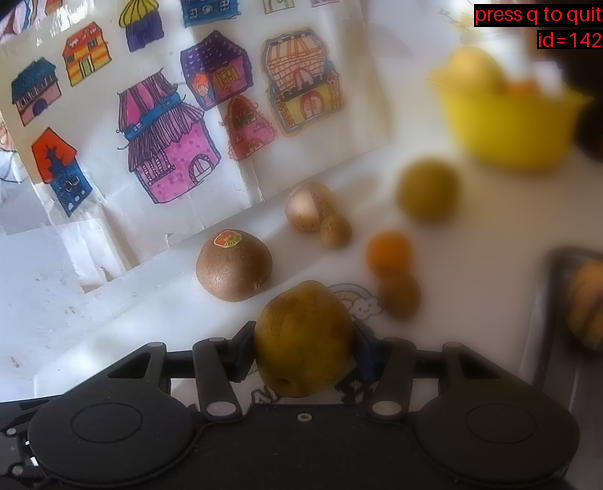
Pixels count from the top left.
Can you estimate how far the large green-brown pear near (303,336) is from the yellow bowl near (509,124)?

around 262 millimeters

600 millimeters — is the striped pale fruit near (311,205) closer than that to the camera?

yes

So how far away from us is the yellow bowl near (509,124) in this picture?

around 190 millimeters

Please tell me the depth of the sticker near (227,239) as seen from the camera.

around 202 millimeters

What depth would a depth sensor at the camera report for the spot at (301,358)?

around 106 millimeters

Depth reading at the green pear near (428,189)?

around 193 millimeters

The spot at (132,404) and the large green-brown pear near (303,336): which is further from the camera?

the large green-brown pear near (303,336)

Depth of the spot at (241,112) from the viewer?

around 219 millimeters

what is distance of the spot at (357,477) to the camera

around 37 millimeters

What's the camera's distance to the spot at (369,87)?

around 266 millimeters

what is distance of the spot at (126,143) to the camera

around 186 millimeters

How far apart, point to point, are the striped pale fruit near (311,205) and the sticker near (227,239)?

around 79 millimeters

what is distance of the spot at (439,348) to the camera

around 143 millimeters

